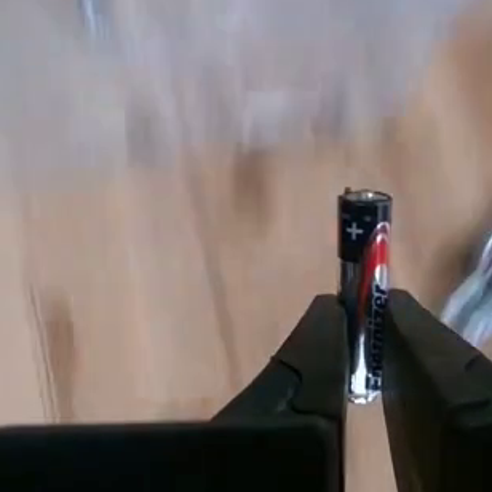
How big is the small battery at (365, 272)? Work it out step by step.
Actual span ≈ 3.9 cm
Edges: (365, 190), (365, 403)
Apparent span = 403 - 190 = 213 px
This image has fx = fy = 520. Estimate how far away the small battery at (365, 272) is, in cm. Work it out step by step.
Depth = focal length × actual span / apparent span = 520 × 3.9 / 213 = 9.5 cm
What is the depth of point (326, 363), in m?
0.072
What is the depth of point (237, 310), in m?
0.249
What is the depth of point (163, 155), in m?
0.262
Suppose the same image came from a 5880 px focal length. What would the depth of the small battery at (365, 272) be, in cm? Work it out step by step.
Depth = focal length × actual span / apparent span = 5880 × 3.9 / 213 = 107.7 cm
